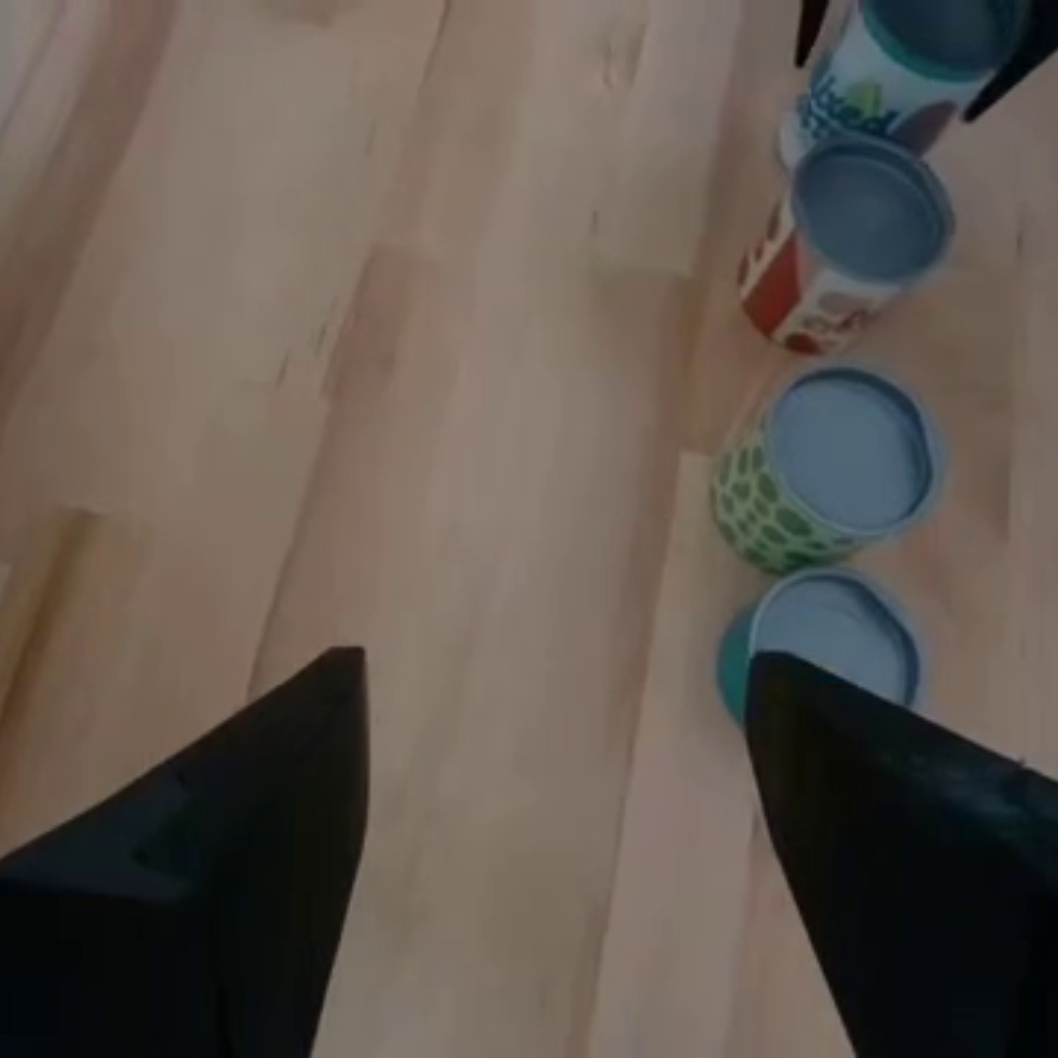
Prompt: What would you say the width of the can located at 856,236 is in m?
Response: Probably around 0.056 m.

